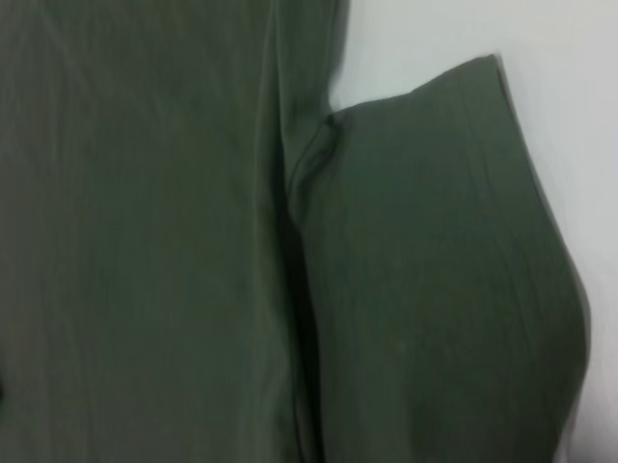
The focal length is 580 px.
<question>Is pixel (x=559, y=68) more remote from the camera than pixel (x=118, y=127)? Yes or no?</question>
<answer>No</answer>
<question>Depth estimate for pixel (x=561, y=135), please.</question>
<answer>Around 20.2 centimetres</answer>
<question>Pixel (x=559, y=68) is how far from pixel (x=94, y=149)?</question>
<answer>Around 28.1 centimetres</answer>
